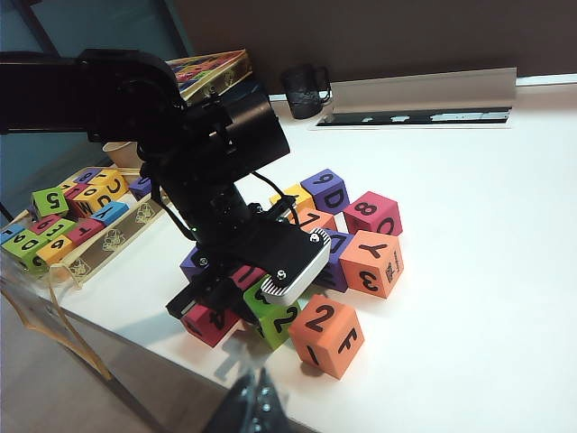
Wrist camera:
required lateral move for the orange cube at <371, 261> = right
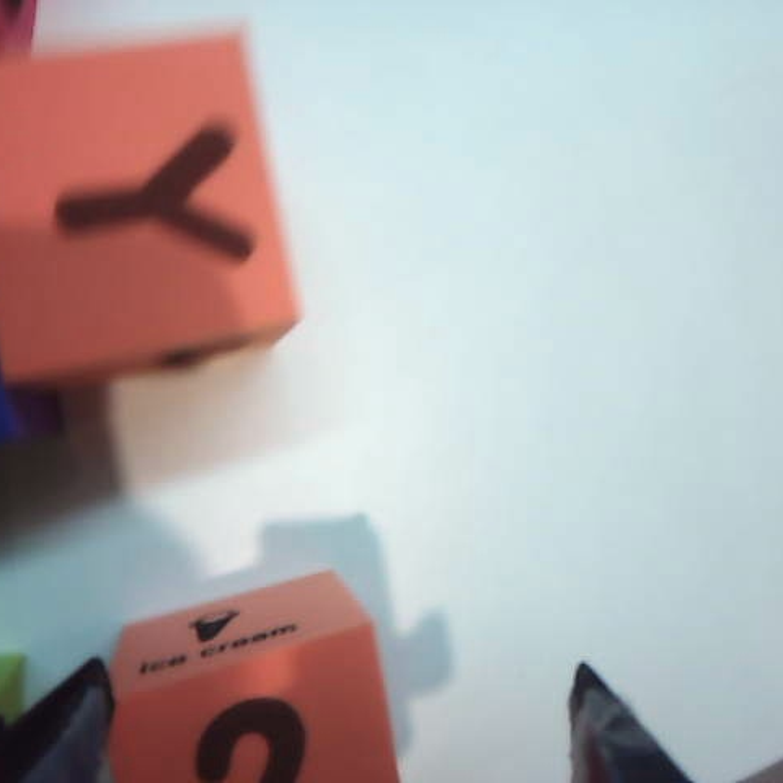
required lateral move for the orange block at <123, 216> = left
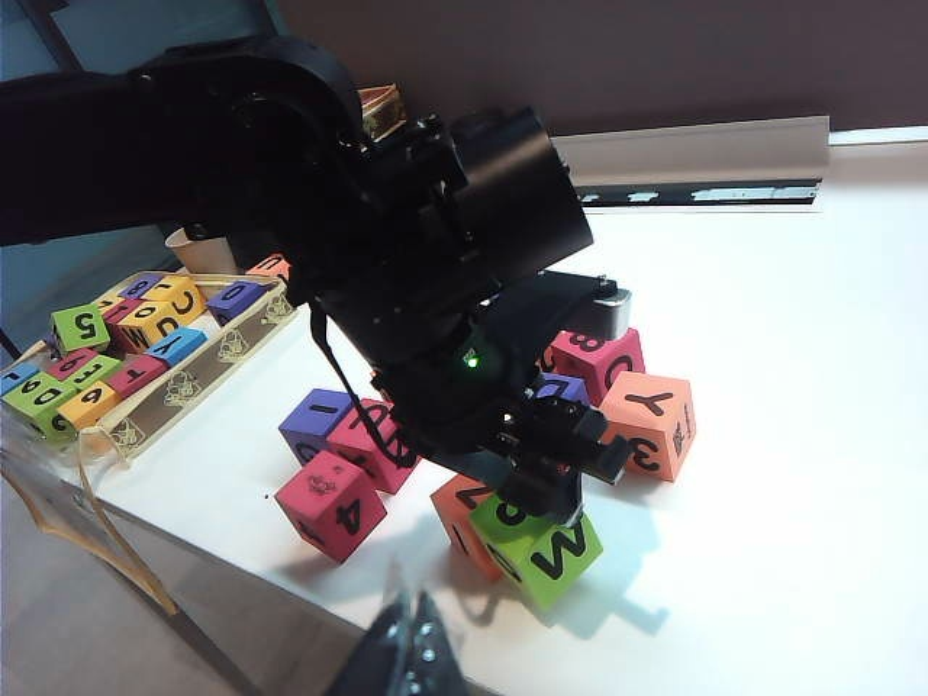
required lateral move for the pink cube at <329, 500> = left
